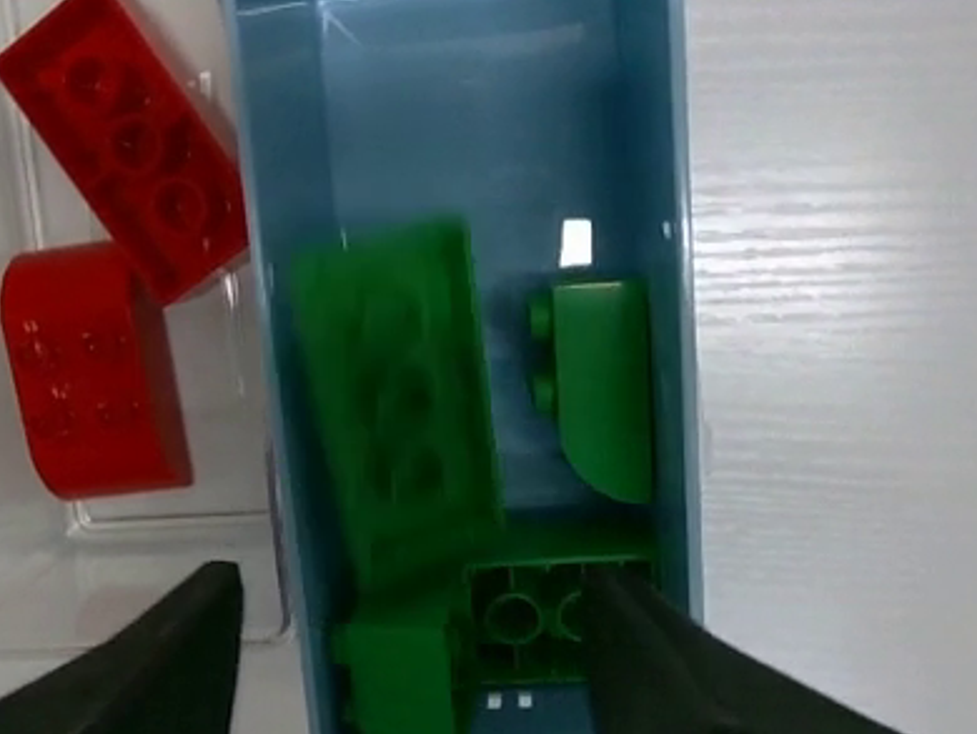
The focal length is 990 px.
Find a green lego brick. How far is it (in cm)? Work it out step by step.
Position in the image: (387, 304)
Edge pixels: (373, 235), (440, 569)
Span in pixels = sqrt((440 - 373)**2 + (569 - 235)**2) = 341 px
True span ~ 7.0 cm
Depth = focal length * true span / span in pixels = 990 * 7.0 / 341 = 20.3 cm
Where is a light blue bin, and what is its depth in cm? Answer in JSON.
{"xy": [457, 23], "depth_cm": 22.3}
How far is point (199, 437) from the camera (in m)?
0.25
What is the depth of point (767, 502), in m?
0.24
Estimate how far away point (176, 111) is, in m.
0.21
